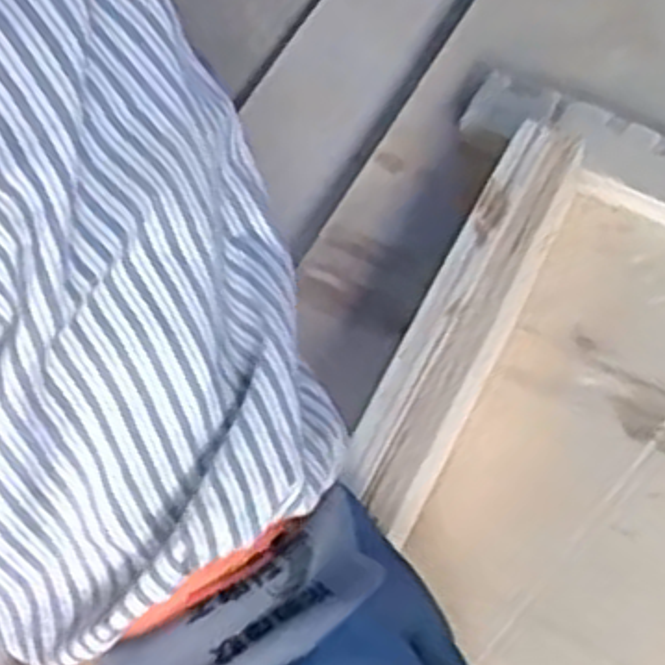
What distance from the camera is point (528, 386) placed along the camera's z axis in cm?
49.0

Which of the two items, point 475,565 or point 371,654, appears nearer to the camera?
point 371,654

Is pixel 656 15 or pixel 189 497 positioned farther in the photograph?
pixel 656 15

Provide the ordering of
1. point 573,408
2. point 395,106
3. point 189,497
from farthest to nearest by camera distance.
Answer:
point 395,106
point 573,408
point 189,497

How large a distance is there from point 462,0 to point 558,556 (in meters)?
0.273

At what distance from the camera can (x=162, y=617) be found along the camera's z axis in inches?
14.30

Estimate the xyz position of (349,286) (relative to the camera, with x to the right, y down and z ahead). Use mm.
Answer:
(7, -18, 506)

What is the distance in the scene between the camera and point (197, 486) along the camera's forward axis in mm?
352

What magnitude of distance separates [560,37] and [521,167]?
175 millimetres

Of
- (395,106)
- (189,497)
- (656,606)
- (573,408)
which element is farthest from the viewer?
(395,106)

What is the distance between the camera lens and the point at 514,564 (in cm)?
44.4

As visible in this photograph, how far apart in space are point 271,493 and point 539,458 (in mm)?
158

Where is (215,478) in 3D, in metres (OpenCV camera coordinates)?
(-0.031, 0.039, 0.338)

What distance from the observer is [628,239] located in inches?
20.42

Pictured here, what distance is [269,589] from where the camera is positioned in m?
0.361

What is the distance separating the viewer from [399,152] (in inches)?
21.18

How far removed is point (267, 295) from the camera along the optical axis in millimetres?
362

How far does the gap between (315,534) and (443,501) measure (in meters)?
0.086

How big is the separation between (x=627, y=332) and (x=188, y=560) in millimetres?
229

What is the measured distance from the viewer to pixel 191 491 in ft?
1.158

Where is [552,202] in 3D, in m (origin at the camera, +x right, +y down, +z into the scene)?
(0.080, -0.047, 0.461)

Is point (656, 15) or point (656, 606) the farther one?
point (656, 15)

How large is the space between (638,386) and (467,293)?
0.083 meters
